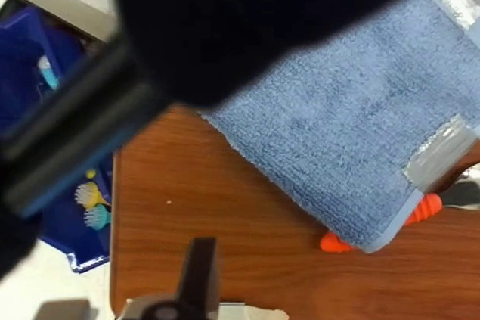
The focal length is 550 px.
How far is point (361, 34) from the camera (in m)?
0.301
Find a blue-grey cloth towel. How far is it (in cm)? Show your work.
Location: (332, 120)
Edge pixels: (284, 191), (451, 17)
Size in the image = sqrt((451 - 284)**2 + (191 - 17)**2) = 241 px
Physical size ~ 13.3 cm
Distance = focal length * physical size / size in the image = 550 * 13.3 / 241 = 30.4 cm
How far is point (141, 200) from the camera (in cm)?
36.0
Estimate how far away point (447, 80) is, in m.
0.313
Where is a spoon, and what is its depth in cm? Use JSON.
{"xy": [473, 192], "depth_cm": 35.6}
